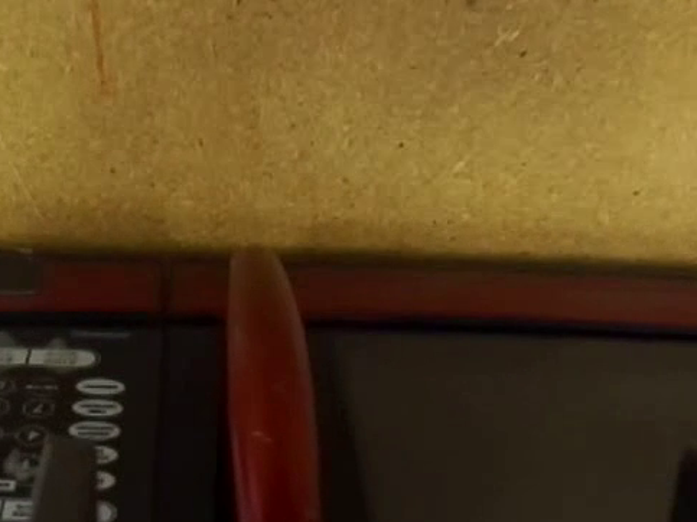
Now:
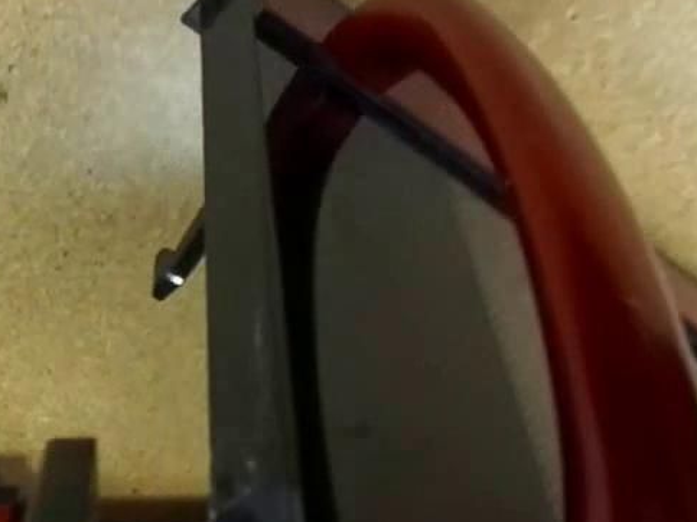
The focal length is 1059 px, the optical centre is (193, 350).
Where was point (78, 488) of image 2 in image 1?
on the gripper
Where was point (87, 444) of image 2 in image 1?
on the gripper
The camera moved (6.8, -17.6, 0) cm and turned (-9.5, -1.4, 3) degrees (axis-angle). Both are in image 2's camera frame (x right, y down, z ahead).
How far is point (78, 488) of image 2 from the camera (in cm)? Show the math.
Same point in image 1: it moves with the camera, so can't triangulate
Depth ≈ 14.0 cm
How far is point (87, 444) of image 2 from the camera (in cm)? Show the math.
Same point in image 1: it moves with the camera, so can't triangulate
Depth ≈ 15.7 cm
